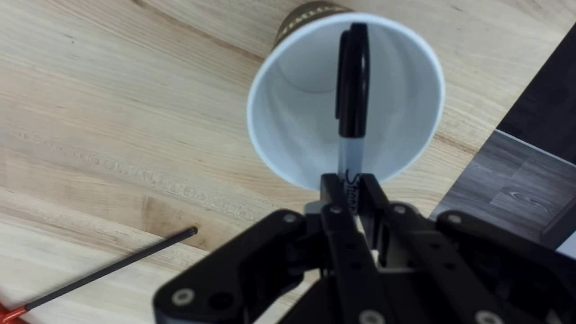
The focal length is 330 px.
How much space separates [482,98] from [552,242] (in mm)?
1602

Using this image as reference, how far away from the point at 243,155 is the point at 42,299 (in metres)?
0.281

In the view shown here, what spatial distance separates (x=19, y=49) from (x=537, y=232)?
177.2 centimetres

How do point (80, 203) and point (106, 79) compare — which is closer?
point (106, 79)

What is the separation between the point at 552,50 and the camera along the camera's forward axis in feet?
0.793

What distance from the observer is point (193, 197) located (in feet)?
0.988

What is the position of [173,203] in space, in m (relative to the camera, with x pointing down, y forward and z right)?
(0.037, 0.304, -0.108)

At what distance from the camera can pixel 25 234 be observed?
0.321m

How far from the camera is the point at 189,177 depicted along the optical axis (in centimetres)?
29.2

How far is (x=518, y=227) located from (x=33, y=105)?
1676 millimetres

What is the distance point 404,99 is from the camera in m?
0.178

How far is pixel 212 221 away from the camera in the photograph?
31.3 centimetres

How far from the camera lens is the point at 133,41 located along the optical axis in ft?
0.790

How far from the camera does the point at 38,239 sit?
323 millimetres

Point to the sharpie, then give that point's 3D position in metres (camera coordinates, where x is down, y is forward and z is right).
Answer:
(353, 94), at (-0.031, 0.150, 0.029)

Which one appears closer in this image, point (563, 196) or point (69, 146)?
point (69, 146)

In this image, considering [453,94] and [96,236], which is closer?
[453,94]

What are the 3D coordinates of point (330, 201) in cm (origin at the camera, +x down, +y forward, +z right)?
(1.6, 13.9, 1.7)
